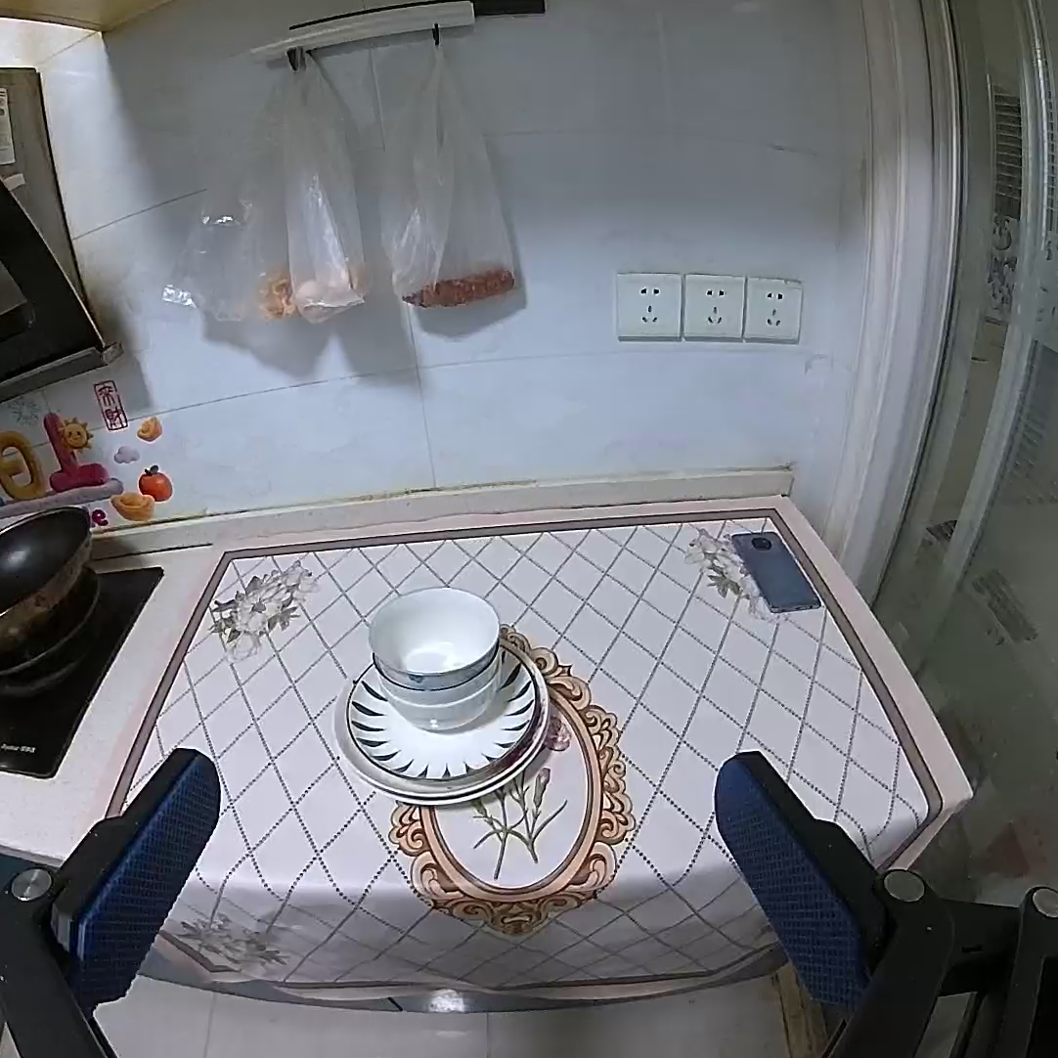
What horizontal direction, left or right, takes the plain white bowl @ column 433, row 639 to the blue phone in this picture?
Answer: right
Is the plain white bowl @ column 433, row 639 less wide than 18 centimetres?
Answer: Yes.
